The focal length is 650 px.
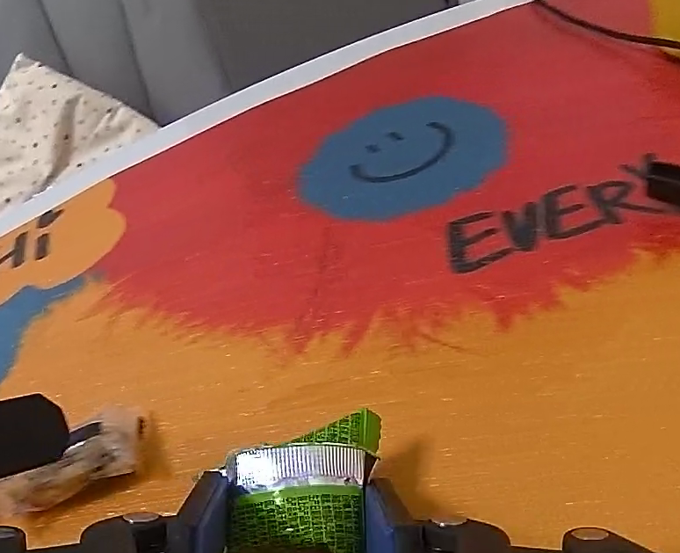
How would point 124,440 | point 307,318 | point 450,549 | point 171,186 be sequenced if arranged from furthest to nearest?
1. point 171,186
2. point 307,318
3. point 124,440
4. point 450,549

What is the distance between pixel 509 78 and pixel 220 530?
271 millimetres

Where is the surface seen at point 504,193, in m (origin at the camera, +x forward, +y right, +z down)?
(0.251, 0.064, -0.033)

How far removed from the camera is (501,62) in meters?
0.328

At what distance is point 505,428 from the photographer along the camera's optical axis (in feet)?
0.586

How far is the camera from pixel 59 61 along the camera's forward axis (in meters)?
0.865

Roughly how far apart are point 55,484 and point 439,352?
0.434 feet

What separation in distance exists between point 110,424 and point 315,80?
24.3 cm

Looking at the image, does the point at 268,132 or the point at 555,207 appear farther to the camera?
the point at 268,132

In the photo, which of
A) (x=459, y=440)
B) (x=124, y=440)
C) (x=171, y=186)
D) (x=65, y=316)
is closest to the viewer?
(x=459, y=440)

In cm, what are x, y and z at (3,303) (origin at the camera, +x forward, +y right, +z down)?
(31.5, -17.7, 1.2)

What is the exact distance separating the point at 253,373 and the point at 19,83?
790 mm

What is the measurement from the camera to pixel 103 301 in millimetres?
284

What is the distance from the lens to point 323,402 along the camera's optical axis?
0.675 ft

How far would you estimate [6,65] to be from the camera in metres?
0.842

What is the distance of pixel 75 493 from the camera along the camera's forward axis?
206 mm

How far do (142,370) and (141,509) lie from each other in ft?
0.206

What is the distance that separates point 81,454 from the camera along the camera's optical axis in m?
0.192

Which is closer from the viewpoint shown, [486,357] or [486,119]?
[486,357]

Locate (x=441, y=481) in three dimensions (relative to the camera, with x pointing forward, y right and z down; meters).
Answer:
(0.173, 0.028, 0.056)

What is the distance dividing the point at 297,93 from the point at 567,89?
0.508ft

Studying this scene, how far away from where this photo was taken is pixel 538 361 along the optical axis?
0.191 metres

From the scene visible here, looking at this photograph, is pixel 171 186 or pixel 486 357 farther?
pixel 171 186
